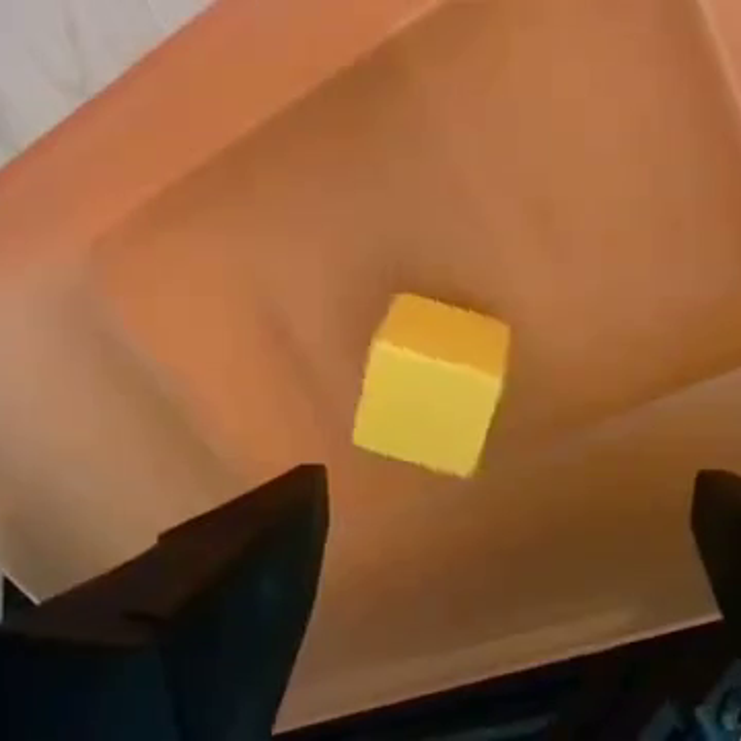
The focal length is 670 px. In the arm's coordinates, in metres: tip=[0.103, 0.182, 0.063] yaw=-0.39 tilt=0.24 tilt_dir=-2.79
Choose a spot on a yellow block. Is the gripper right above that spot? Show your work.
Yellow block: pixel (437, 363)
Where the gripper would land: (549, 307)
Error right in the picture ≈ -0.023 m
Error up in the picture ≈ 0.000 m
Picture right, in the arm's axes = (cos(yaw), sin(yaw)) = (cos(-0.39), sin(-0.39)) = (0.925, -0.380)
Picture up, in the arm's axes = (-sin(yaw), cos(yaw)) = (0.380, 0.925)
Move = error right · picture right + error up · picture up = -0.023 · (0.925, -0.380) + 0.000 · (0.380, 0.925) = (-0.021, 0.009) m
New position = tip + move = (0.103, 0.182) + (-0.021, 0.009) = (0.082, 0.191) m
Distance to move = √((-0.021)² + 0.009²) = 0.023 m
Lined up (within 0.02 m)? 0.023 ≥ 0.02, so no
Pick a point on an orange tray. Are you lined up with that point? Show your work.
Orange tray: pixel (624, 171)
Where the gripper would land: (549, 307)
Error right in the picture ≈ 0.015 m
Error up in the picture ≈ 0.035 m
Picture right, in the arm's axes = (cos(yaw), sin(yaw)) = (cos(-0.39), sin(-0.39)) = (0.925, -0.380)
Picture up, in the arm's axes = (-sin(yaw), cos(yaw)) = (0.380, 0.925)
Move = error right · picture right + error up · picture up = 0.015 · (0.925, -0.380) + 0.035 · (0.380, 0.925) = (0.027, 0.027) m
New position = tip + move = (0.103, 0.182) + (0.027, 0.027) = (0.130, 0.209) m
Distance to move = √(0.027² + 0.027²) = 0.038 m
Lined up (within 0.02 m)? 0.038 ≥ 0.02, so no
